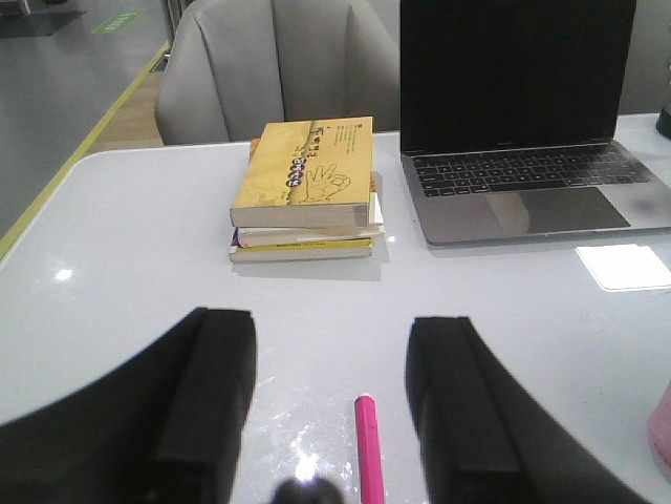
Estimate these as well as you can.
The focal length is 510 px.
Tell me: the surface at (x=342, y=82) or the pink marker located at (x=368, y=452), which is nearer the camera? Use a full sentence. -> Of the surface at (x=342, y=82) and the pink marker located at (x=368, y=452), nearest the camera position is the pink marker located at (x=368, y=452).
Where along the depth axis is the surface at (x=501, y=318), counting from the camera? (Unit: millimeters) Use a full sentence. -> The surface at (x=501, y=318) has a depth from the camera of 472mm.
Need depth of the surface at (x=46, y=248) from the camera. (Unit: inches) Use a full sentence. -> From where the picture was taken, the surface at (x=46, y=248) is about 23.6in away.
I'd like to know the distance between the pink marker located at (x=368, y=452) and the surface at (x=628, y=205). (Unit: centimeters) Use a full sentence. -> The distance of the pink marker located at (x=368, y=452) from the surface at (x=628, y=205) is about 43.0cm.
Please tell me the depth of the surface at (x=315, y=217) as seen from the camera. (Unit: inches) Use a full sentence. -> The surface at (x=315, y=217) sits 20.9in from the camera.
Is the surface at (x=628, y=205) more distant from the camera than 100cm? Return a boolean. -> False
